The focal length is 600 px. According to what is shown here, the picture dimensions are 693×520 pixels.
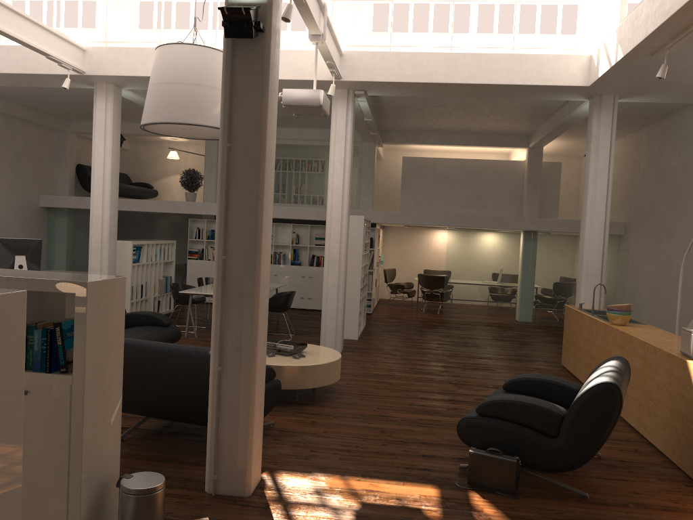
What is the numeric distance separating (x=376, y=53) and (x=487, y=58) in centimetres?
190

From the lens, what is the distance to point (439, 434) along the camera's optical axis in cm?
710

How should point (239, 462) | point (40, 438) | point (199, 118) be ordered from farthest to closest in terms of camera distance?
point (199, 118), point (239, 462), point (40, 438)

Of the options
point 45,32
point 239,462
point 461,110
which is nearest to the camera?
point 239,462

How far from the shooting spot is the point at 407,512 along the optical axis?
5054 millimetres

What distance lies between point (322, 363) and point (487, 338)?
7213 millimetres

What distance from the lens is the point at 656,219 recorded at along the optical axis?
45.8 ft

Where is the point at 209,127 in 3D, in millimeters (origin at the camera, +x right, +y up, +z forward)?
(-1843, 1780, 8072)

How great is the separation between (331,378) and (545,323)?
10306 mm

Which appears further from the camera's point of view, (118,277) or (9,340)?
(118,277)

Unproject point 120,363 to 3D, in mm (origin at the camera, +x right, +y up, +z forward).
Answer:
(-1702, -783, 4526)

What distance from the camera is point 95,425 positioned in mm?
4200

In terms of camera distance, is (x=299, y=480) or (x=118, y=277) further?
(x=299, y=480)

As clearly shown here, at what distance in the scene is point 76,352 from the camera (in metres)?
4.03

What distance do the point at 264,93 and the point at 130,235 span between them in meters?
19.2

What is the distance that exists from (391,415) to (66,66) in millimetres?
8171

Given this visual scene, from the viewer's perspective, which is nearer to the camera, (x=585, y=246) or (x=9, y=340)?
(x=9, y=340)

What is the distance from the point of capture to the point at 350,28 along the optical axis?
1150cm

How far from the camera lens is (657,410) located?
22.9ft

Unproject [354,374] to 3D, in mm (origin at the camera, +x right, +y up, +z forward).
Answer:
(140, -1884, 9916)

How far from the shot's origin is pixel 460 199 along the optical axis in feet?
58.7

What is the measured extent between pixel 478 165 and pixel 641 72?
863cm

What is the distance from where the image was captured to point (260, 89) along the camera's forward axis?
16.5ft
